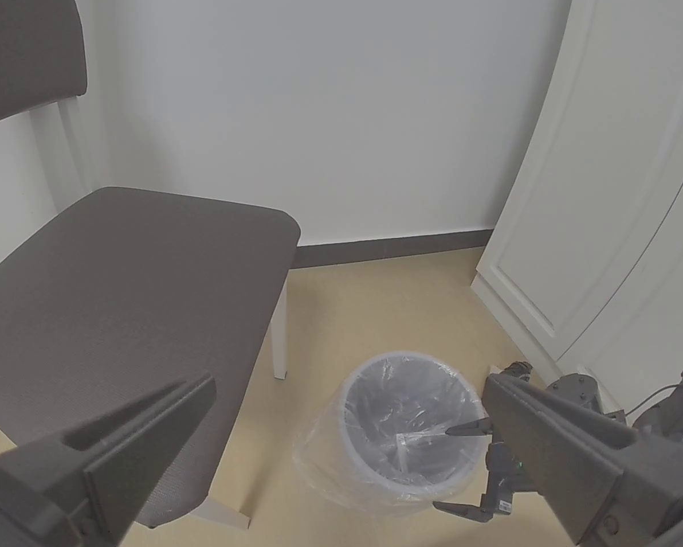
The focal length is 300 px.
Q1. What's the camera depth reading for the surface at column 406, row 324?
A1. around 86.6cm

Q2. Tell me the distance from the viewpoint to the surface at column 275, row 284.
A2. around 32.3cm

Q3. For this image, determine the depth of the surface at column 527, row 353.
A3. around 78.9cm

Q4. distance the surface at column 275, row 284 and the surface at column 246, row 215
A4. around 13.1cm

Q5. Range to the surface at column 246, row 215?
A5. around 39.5cm

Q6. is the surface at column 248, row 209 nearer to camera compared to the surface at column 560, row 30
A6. yep

